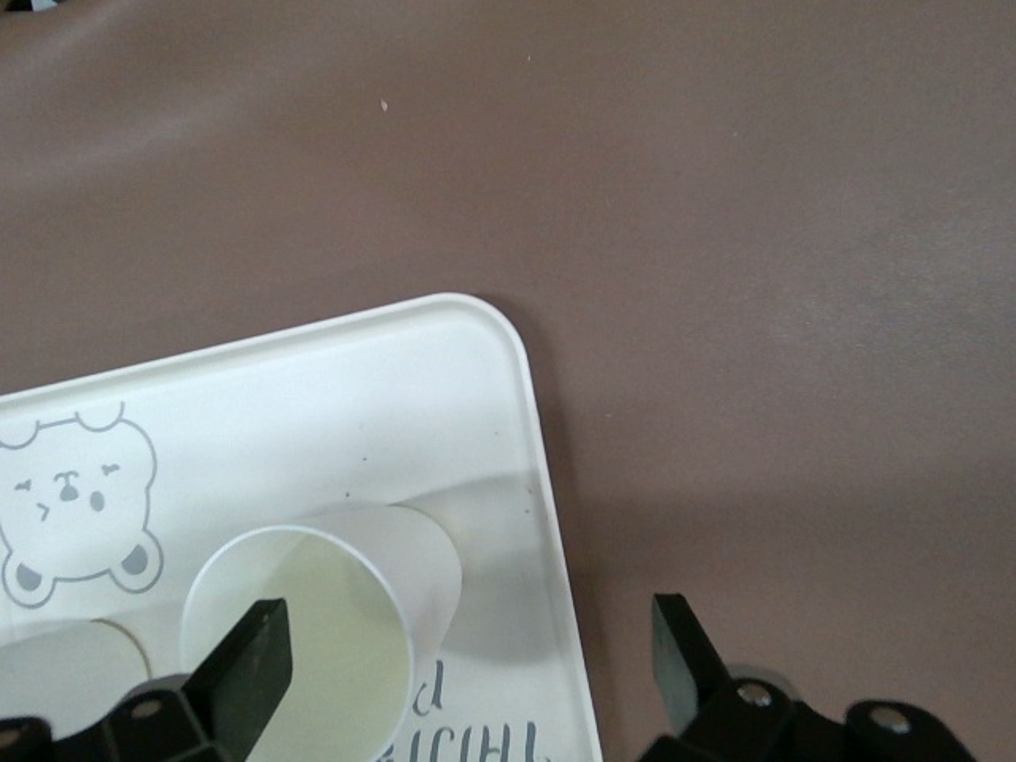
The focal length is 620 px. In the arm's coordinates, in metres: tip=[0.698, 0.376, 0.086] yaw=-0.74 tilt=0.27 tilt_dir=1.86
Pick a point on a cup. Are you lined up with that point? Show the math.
Cup: pixel (369, 638)
Spot straight below the gripper: (531, 536)
Gap right in the picture ≈ -0.067 m
Gap up in the picture ≈ -0.044 m
Picture right, in the arm's axes = (cos(yaw), sin(yaw)) = (cos(-0.74), sin(-0.74)) = (0.738, -0.674)
Picture up, in the arm's axes = (-sin(yaw), cos(yaw)) = (0.674, 0.738)
Move = gap right × picture right + gap up × picture up = -0.067 × (0.738, -0.674) + (-0.044) × (0.674, 0.738) = (-0.079, 0.013) m
Target = tip + move = (0.698, 0.376) + (-0.079, 0.013) = (0.619, 0.389) m
Distance to move = √((-0.079)² + 0.013²) = 0.080 m
Lined up (within 0.02 m)? 0.080 ≥ 0.02, so no
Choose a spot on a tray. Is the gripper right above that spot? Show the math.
Tray: pixel (400, 404)
Spot straight below the gripper: (531, 536)
Gap right in the picture ≈ -0.056 m
Gap up in the picture ≈ 0.053 m
Picture right, in the arm's axes = (cos(yaw), sin(yaw)) = (cos(-0.74), sin(-0.74)) = (0.738, -0.674)
Picture up, in the arm's axes = (-sin(yaw), cos(yaw)) = (0.674, 0.738)
Move = gap right × picture right + gap up × picture up = -0.056 × (0.738, -0.674) + 0.053 × (0.674, 0.738) = (-0.006, 0.077) m
Target = tip + move = (0.698, 0.376) + (-0.006, 0.077) = (0.692, 0.453) m
Distance to move = √((-0.006)² + 0.077²) = 0.077 m
Lined up (within 0.02 m)? 0.077 ≥ 0.02, so no
